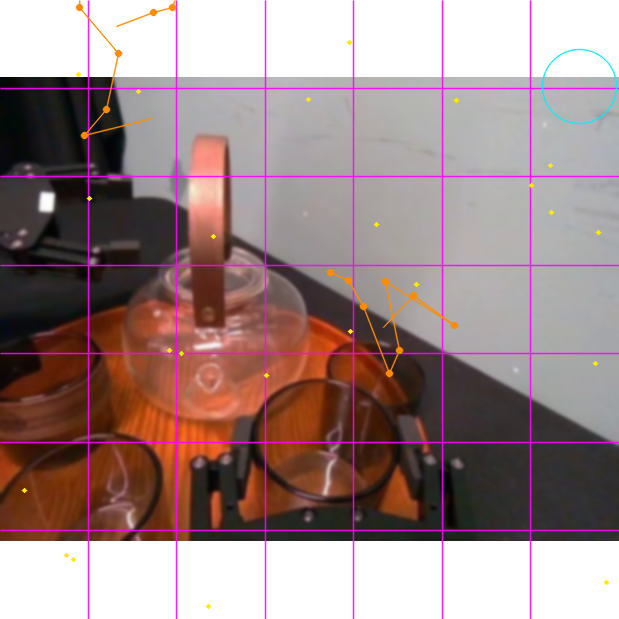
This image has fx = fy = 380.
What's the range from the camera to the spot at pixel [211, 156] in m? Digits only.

0.216

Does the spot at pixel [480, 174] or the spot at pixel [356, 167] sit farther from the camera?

spot at pixel [356, 167]

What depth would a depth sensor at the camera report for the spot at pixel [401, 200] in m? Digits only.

0.385

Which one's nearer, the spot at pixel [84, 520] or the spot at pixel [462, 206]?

spot at pixel [84, 520]

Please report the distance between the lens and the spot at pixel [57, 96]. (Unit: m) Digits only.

0.775

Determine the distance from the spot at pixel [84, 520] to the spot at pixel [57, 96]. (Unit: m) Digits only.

0.889

